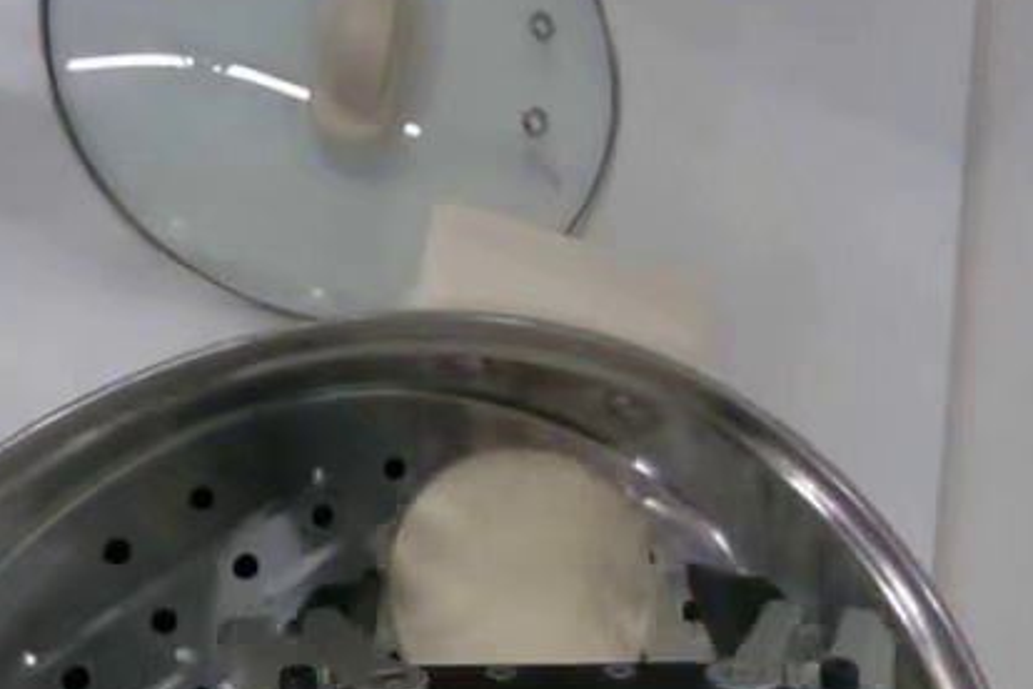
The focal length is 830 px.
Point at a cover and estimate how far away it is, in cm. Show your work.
Location: (198, 151)
Opposite edges: (71, 122), (612, 122)
Size in the image = 612 − 71 = 541 px
True size ≈ 26.9 cm
Depth = focal length × true size / size in the image = 830 × 26.9 / 541 = 41.3 cm
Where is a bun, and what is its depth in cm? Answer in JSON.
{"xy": [517, 550], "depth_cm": 24.1}
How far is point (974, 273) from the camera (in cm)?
50.2
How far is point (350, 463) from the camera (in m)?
0.24
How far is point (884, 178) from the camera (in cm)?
49.7
